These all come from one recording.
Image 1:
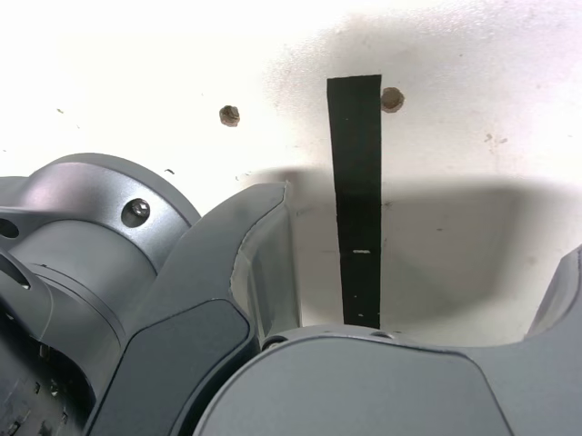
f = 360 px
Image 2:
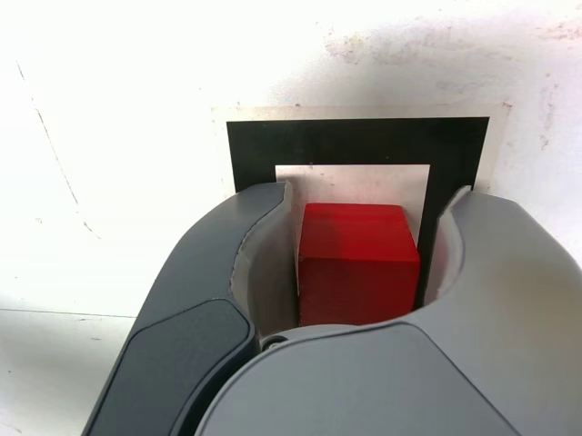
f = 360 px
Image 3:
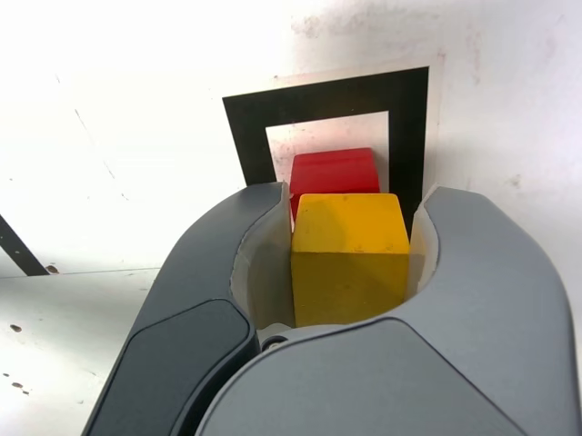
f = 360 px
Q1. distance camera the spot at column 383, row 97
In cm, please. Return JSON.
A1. {"estimate_cm": 16.8}

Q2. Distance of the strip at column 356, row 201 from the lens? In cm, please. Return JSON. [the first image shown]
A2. {"estimate_cm": 15.8}

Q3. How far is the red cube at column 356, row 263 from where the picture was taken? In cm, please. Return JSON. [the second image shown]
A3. {"estimate_cm": 11.8}

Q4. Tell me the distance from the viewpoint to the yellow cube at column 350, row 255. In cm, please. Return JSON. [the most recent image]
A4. {"estimate_cm": 11.6}

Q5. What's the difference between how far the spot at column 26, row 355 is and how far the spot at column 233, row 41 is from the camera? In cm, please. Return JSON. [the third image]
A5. {"estimate_cm": 18.3}

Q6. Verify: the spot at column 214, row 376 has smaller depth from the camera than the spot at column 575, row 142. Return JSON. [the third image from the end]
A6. {"estimate": true}

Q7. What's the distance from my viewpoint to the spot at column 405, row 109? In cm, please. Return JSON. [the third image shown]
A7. {"estimate_cm": 17.0}

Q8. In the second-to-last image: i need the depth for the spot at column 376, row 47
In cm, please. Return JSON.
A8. {"estimate_cm": 12.0}

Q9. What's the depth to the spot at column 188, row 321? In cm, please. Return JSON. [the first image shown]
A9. {"estimate_cm": 7.1}

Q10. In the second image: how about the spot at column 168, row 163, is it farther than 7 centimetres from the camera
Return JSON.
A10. {"estimate": true}

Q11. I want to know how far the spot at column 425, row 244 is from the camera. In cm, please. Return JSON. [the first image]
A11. {"estimate_cm": 16.5}

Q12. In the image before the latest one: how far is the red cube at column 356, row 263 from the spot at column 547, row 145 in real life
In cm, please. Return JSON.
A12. {"estimate_cm": 8.5}

